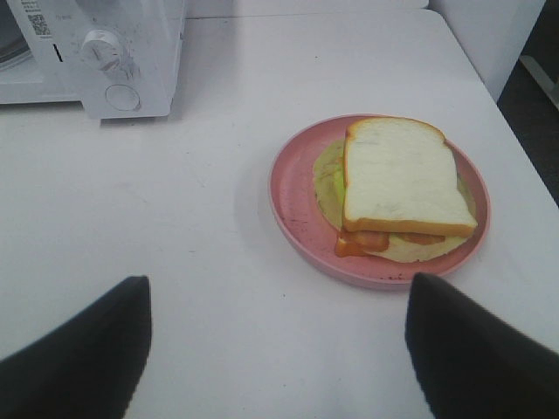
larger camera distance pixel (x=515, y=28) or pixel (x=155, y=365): pixel (x=515, y=28)
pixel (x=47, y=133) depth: 52 centimeters
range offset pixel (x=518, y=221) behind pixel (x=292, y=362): 9 centimeters
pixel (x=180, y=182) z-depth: 47 centimeters
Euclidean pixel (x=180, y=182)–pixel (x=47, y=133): 18 centimeters
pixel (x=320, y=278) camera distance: 39 centimeters
